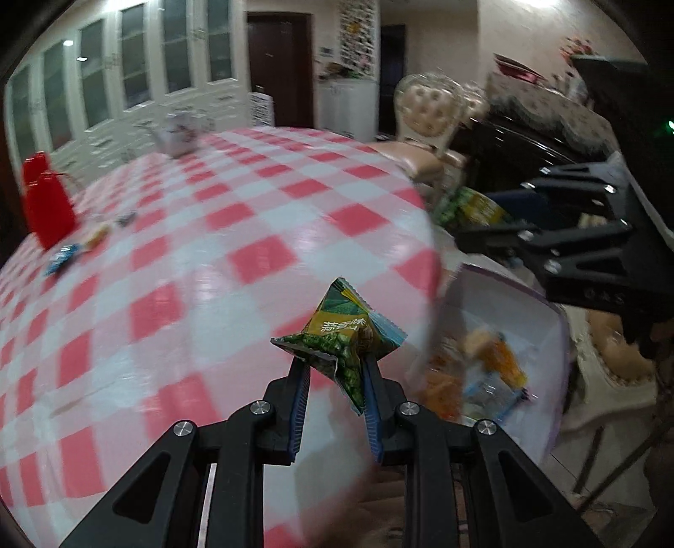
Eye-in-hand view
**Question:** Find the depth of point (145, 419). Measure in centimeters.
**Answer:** around 12.7cm

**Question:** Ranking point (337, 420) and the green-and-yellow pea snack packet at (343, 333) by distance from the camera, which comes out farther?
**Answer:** point (337, 420)

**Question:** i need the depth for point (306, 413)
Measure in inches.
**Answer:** around 5.4in

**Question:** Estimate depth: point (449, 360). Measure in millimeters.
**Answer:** around 398mm

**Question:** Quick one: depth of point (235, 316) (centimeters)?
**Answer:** around 19.0cm

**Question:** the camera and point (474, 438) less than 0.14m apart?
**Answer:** yes

